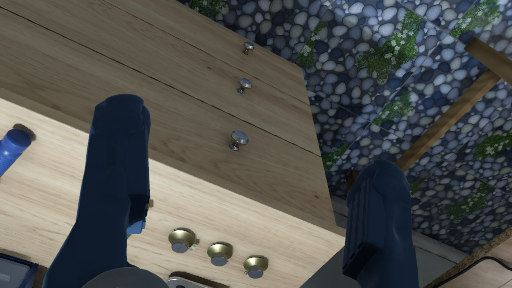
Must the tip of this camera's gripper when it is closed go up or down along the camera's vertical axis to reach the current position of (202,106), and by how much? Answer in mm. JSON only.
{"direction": "up", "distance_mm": 77}

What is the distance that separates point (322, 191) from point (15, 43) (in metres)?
0.58

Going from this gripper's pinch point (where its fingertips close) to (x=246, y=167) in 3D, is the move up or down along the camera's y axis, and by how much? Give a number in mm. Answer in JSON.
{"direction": "down", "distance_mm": 38}

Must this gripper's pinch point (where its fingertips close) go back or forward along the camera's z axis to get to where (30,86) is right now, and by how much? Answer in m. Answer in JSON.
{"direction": "forward", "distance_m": 0.373}

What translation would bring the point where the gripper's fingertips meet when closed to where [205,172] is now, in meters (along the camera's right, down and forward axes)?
(-0.076, 0.040, 0.403)

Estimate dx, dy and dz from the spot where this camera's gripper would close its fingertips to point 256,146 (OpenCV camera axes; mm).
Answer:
(1, 2, 551)

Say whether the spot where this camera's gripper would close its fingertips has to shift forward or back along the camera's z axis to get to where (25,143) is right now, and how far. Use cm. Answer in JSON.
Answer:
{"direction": "forward", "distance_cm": 33.1}

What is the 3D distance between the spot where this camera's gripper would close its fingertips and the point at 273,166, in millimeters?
531

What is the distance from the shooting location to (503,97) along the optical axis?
4.285ft

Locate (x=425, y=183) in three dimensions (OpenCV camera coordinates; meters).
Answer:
(0.757, 0.176, 1.558)

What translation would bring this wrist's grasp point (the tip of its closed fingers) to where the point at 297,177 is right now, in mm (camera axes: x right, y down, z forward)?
(79, 61, 542)

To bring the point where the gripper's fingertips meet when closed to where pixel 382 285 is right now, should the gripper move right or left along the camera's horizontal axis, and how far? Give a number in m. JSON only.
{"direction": "right", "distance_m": 0.030}

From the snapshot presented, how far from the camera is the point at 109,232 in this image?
2.87 inches

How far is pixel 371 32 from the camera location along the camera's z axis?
1.18 meters

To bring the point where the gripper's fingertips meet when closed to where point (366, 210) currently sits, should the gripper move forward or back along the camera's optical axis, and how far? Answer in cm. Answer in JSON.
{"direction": "back", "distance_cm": 1.9}

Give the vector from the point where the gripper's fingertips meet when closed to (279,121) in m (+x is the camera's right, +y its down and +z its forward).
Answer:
(0.054, -0.055, 0.679)

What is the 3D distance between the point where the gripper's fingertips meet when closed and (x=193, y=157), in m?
0.45

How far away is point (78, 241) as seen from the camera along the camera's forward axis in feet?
0.23

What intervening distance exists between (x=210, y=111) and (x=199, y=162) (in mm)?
160

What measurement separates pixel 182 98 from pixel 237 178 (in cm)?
20.6
